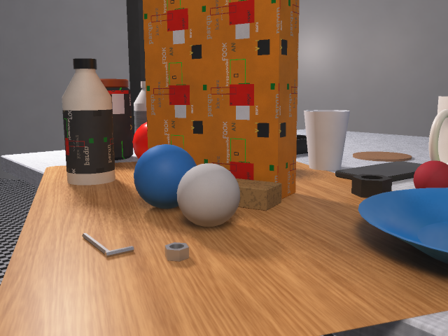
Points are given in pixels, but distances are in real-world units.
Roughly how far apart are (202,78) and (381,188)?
240 mm

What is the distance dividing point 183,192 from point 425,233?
203 mm

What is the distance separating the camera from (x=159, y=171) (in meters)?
0.433

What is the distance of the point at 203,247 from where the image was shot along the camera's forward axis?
0.350m

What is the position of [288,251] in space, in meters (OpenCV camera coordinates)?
(0.048, 0.063, 0.339)

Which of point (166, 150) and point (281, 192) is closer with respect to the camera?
point (166, 150)

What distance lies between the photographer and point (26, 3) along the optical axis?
12.229 ft

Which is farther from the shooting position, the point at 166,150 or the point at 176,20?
the point at 176,20

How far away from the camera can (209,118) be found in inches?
20.71

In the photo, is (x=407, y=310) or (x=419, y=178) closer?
(x=407, y=310)

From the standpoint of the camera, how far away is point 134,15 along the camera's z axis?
204.3cm

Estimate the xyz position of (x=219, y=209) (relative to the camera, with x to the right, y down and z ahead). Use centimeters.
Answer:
(-0.4, 3.5, 37.8)

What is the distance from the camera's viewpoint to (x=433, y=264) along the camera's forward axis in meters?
0.313

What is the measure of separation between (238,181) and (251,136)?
0.053 m

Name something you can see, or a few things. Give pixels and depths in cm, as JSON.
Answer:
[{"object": "nut", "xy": [176, 251], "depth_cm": 32.0}, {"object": "bottle", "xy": [88, 127], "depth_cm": 57.9}]

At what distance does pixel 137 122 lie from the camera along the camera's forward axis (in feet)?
2.910

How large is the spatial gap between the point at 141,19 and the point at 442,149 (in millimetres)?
1730

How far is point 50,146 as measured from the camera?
388.1cm
